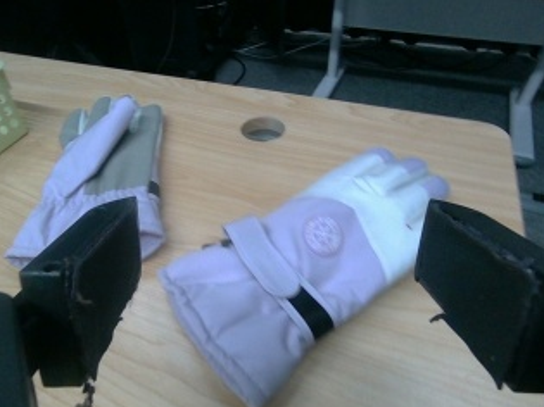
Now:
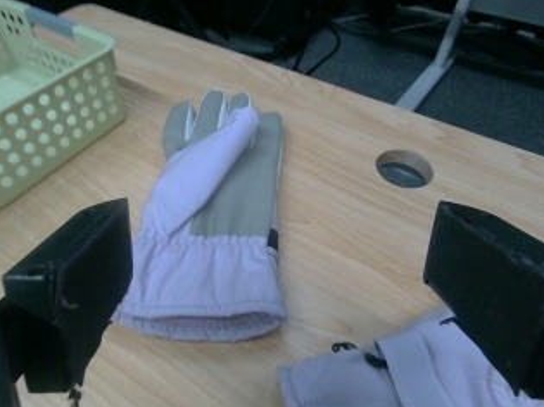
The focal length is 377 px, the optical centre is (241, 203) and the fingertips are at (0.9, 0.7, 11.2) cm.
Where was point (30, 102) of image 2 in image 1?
out of view
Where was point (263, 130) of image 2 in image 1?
[144, 117]
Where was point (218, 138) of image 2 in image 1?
[101, 124]
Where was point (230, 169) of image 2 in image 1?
[115, 146]
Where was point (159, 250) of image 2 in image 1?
[58, 210]
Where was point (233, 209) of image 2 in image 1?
[119, 173]
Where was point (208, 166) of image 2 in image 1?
[94, 146]
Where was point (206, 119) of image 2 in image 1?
[95, 117]
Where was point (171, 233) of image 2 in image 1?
[67, 196]
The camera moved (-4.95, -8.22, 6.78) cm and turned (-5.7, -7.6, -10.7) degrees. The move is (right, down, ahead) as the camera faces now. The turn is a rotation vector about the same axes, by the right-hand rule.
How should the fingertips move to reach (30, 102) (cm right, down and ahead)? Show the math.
Same point in image 1: out of view, so can't triangulate
Estimated depth ≈ 29.5 cm
Right of the camera ≈ -16.7 cm
Down from the camera ≈ -8.0 cm
From the fingertips = (right, down, depth) - fingertips = (-16.7, -8.0, 29.5) - (0.9, 0.7, 11.2) = (-17.6, -8.7, 18.3) cm
Between the fingers? no
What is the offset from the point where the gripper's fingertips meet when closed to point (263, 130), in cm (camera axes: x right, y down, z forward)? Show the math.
Same point in image 1: (144, 117)
Lens distortion: small
With the camera's turn undone = (144, 117) rotated by (5.7, 7.6, 10.7) degrees = (215, 67)
Parallax in y = 67 - 130 = -63 px
Pixels from centre = 67 - 203 = -136 px
Depth = (focal length × move down - pixels from centre × move ahead) / parallax = (377 × (-8.22) - (-136) × 6.78) / (-63) = (-3098.94 - (-922.08)) / (-63) = -2176.86 / (-63) = 34.6 cm
Right of the camera = (x - centre x) × depth / focal length = (263 - 241) × 34.6 / 377 = 2.0 cm
Down from the camera = (y - centre y) × depth / focal length = (130 - 203) × 34.6 / 377 = -6.7 cm
From the fingertips = (right, down, depth) - fingertips = (2.0, -6.7, 34.6) - (0.9, 0.7, 11.2) = (1.1, -7.4, 23.4) cm
Between the fingers? no
